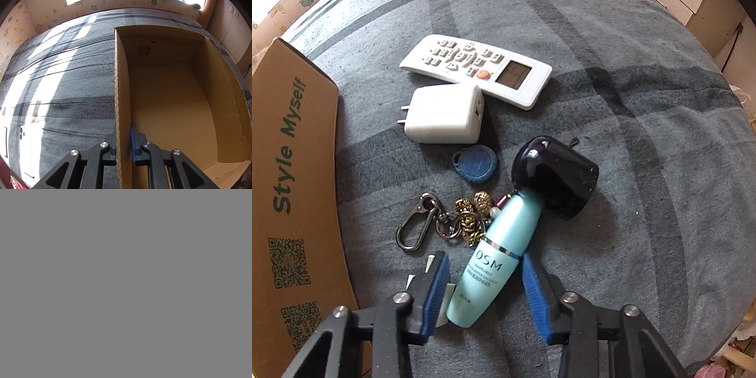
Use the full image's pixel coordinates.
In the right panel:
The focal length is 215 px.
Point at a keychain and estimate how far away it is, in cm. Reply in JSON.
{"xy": [426, 225], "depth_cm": 14.4}
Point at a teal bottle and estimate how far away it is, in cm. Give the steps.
Position in the image: (493, 266)
Edges: (476, 248), (514, 270)
Size in pixels = √((514 − 476)² + (270 − 248)²) = 44 px
Actual size ≈ 2.5 cm
Distance = focal length × actual size / size in pixels = 215 × 2.5 / 44 = 12.2 cm
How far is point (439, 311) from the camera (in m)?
0.084
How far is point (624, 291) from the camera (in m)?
0.111
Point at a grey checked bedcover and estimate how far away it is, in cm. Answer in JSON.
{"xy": [628, 133], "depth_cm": 12.5}
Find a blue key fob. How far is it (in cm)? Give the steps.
Position in the image: (475, 166)
Edges: (461, 177), (491, 149)
Size in pixels = √((491 − 461)² + (177 − 149)²) = 41 px
Actual size ≈ 2.8 cm
Distance = focal length × actual size / size in pixels = 215 × 2.8 / 41 = 14.7 cm
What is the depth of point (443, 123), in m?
0.132
